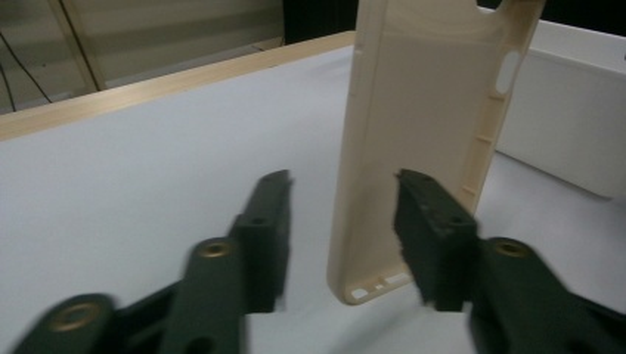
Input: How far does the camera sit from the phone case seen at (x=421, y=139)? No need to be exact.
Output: 14 centimetres.
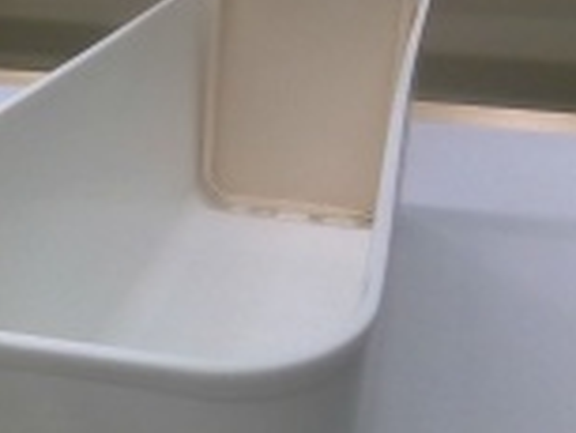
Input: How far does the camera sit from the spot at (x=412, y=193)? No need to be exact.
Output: 39 centimetres.
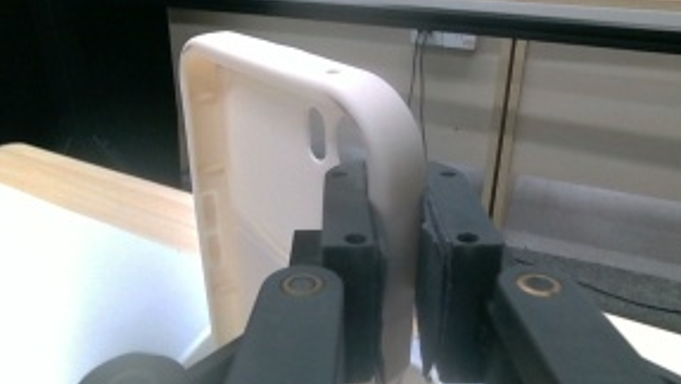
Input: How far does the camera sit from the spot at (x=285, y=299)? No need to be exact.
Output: 7 centimetres.
